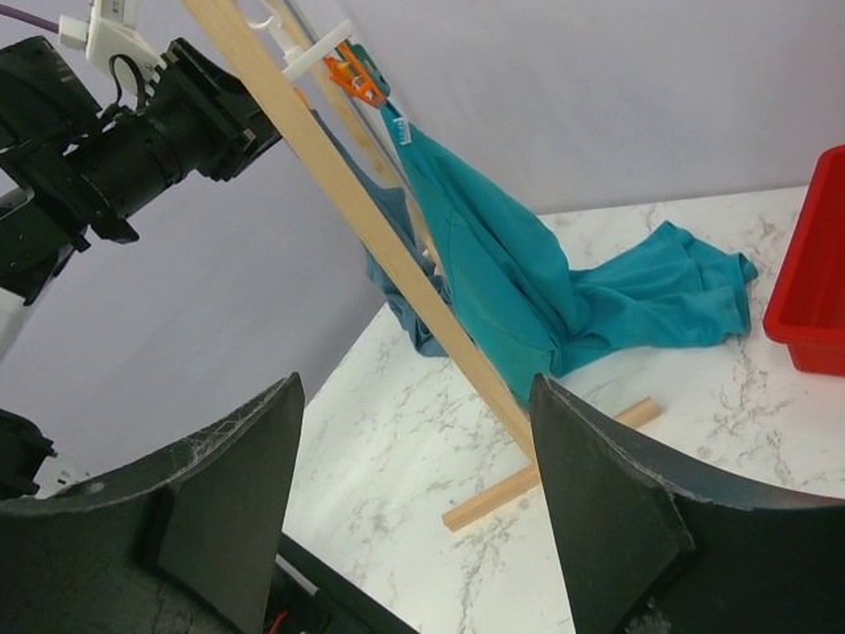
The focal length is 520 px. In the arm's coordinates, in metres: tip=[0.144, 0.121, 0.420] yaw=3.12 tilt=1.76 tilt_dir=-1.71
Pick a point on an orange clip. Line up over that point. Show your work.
Orange clip: pixel (347, 71)
Spot straight below the gripper: below the image
Offset right in the image ≈ -0.047 m
Offset up in the image ≈ 0.395 m
Image right, in the arm's axes = (cos(yaw), sin(yaw)) = (cos(3.12), sin(3.12)) = (-1.000, 0.022)
Image up, in the arm's axes = (-sin(yaw), cos(yaw)) = (-0.022, -1.000)
Move = offset right × image right + offset up × image up = -0.047 × (-1.000, 0.022) + 0.395 × (-0.022, -1.000) = (0.038, -0.396) m
New position = tip + move = (0.144, 0.121) + (0.038, -0.396) = (0.182, -0.275) m
Length of the move = √(0.038² + (-0.396)²) = 0.398 m
Lined up already (within 0.02 m)? 0.398 ≥ 0.02, so no
